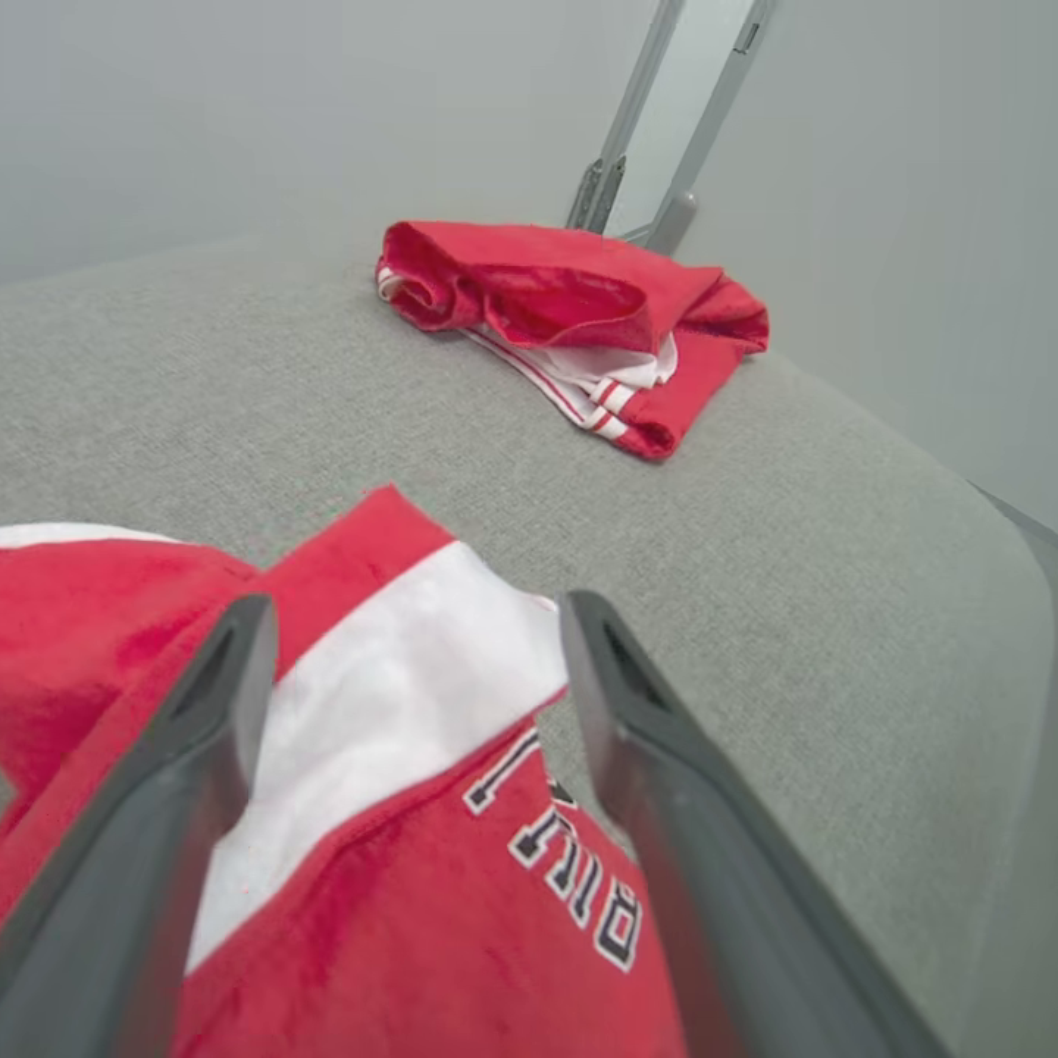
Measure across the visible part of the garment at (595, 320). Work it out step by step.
Actual size ≈ 19.8 cm
Edges: (400, 223), (722, 384)
Apparent size = √((722 − 400)² + (384 − 223)²) = 360 px
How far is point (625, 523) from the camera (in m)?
0.31
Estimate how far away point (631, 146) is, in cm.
111.2
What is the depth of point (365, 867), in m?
0.12
